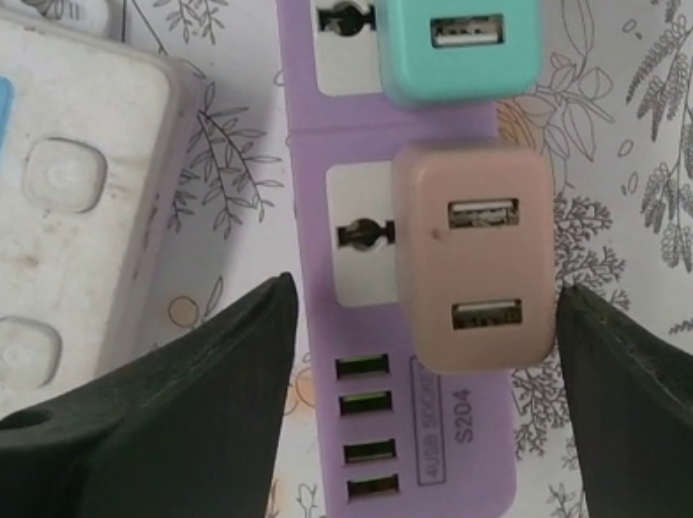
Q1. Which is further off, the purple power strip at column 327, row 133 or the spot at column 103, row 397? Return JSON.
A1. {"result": "purple power strip at column 327, row 133"}

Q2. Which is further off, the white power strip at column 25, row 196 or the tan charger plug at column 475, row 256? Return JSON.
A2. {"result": "white power strip"}

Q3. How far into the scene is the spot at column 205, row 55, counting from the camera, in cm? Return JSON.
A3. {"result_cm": 18.4}

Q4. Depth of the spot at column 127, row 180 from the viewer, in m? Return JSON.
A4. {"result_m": 0.160}

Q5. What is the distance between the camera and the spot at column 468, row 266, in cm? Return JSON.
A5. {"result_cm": 11.9}

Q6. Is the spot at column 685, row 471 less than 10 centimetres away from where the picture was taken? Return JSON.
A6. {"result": true}

